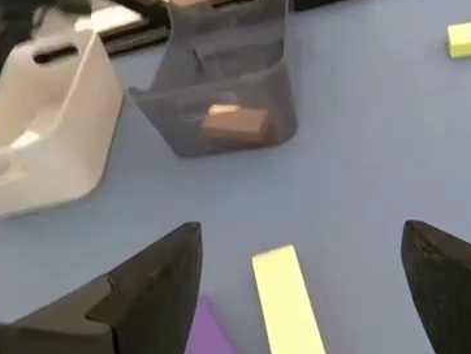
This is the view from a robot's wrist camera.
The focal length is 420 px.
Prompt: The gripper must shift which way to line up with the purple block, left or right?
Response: Left

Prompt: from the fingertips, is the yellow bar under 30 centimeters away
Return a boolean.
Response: True

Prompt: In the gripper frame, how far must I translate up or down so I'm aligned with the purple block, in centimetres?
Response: Down 13.2 centimeters

